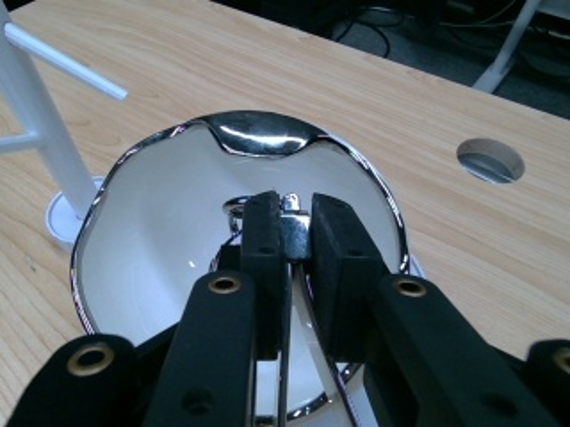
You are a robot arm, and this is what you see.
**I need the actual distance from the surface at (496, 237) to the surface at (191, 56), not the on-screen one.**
Looks like 32.2 cm.

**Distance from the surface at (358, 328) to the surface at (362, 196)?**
I get 8.6 cm.

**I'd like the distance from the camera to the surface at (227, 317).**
It's 6.3 cm away.

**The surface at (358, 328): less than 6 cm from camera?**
No.

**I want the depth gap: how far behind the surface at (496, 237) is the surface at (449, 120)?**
That's about 7.3 cm.

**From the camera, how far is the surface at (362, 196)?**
Around 16.0 cm.

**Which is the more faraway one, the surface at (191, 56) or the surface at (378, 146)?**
The surface at (191, 56) sits farther back.

